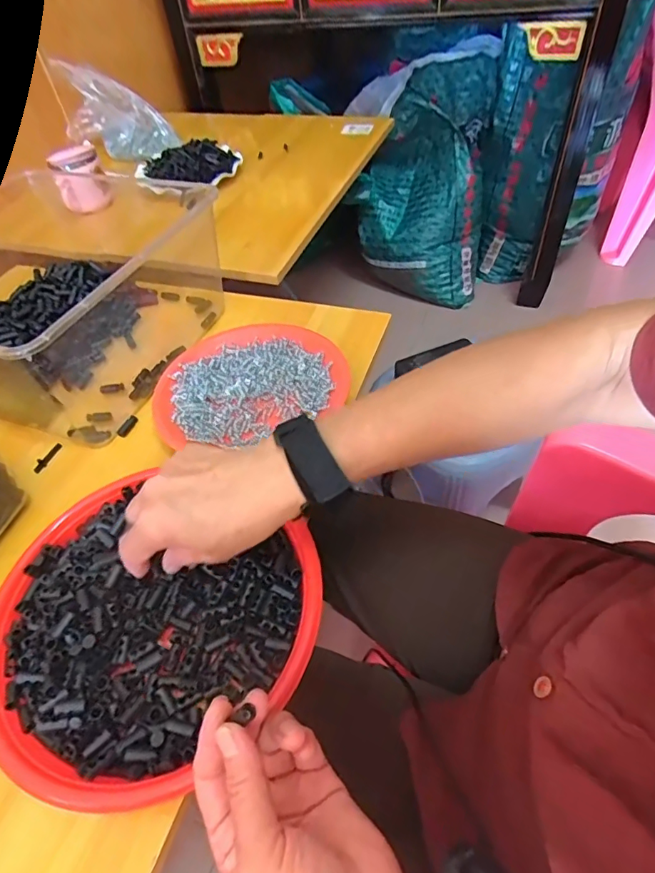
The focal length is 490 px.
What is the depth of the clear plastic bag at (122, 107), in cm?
94.6
